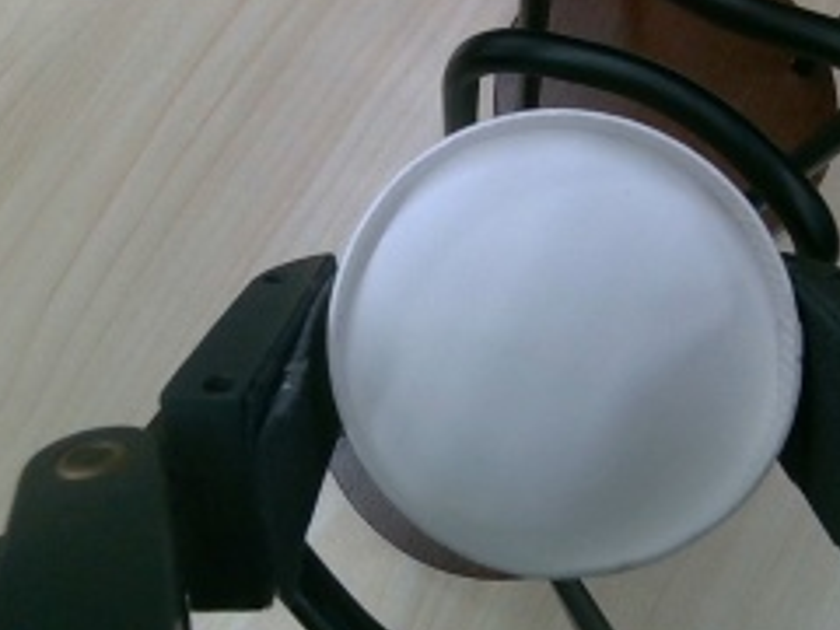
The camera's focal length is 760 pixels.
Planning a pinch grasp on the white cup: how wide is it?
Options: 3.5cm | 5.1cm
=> 5.1cm
